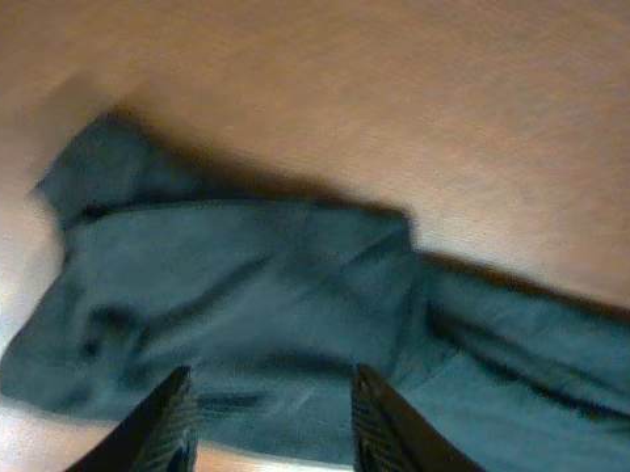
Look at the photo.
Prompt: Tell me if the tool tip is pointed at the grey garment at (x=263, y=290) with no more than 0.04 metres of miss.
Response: no

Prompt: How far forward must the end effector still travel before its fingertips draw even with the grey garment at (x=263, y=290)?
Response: 0.141 metres

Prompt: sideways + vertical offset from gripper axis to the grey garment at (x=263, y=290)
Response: left by 0.008 metres, down by 0.066 metres

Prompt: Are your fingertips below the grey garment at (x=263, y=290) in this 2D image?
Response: yes

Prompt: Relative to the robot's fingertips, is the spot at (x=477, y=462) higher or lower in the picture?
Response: lower

